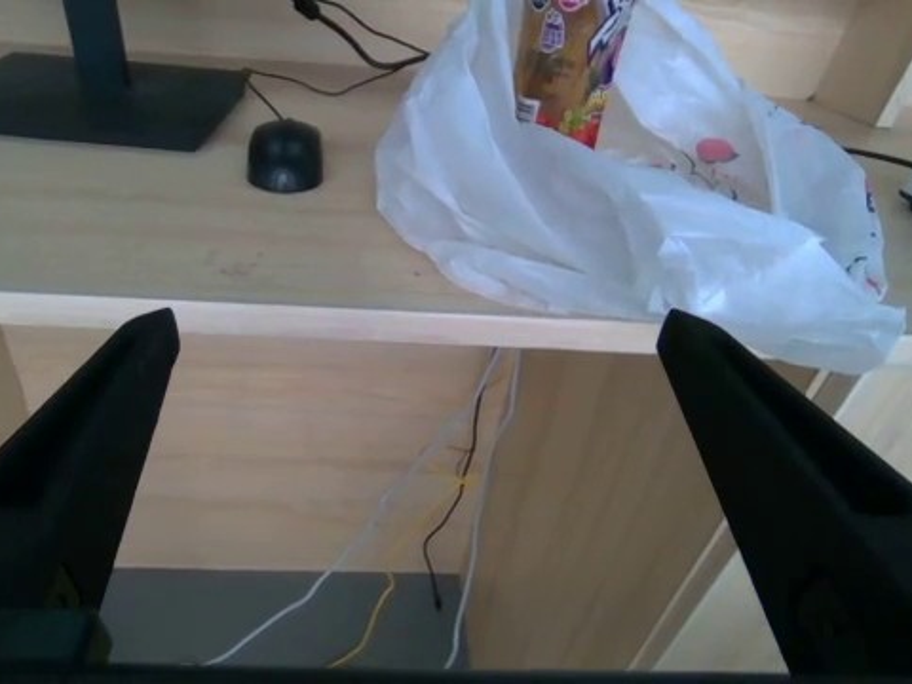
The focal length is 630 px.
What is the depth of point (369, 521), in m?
1.128
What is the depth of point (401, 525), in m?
1.124
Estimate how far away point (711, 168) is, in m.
0.438
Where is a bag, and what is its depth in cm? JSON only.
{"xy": [627, 209], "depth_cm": 23.7}
